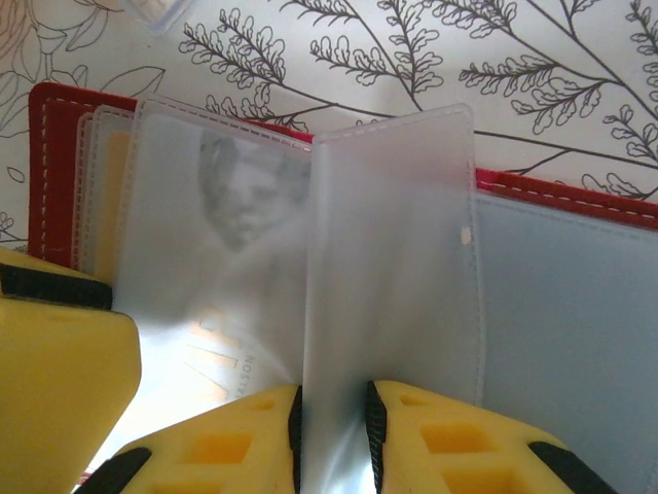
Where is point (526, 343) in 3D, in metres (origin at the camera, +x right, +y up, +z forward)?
(0.041, -0.020, 0.083)

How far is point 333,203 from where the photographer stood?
0.259 feet

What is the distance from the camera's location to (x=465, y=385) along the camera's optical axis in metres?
0.085

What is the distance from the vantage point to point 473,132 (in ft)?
0.266

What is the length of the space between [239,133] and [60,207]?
0.156 ft

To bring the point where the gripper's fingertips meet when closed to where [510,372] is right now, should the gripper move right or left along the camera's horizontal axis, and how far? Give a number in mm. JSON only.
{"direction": "right", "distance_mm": 36}

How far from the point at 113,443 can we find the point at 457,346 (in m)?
0.090

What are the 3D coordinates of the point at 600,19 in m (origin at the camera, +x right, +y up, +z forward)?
(0.050, 0.042, 0.074)

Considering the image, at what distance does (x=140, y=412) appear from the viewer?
97 mm

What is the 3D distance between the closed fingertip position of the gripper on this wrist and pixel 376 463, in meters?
0.016

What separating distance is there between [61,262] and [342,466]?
0.082 metres

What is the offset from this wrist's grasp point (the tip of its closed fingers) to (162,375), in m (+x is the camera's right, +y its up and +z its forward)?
(-0.041, 0.005, 0.001)

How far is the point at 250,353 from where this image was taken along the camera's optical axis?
0.295ft

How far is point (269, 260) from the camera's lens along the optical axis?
85 mm

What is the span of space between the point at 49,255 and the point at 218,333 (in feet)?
0.151

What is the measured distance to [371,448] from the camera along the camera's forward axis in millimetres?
89

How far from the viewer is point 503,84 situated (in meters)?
0.079

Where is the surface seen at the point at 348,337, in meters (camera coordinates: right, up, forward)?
(0.003, -0.019, 0.084)

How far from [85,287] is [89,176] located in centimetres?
2.5

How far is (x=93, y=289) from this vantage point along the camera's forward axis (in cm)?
8.9
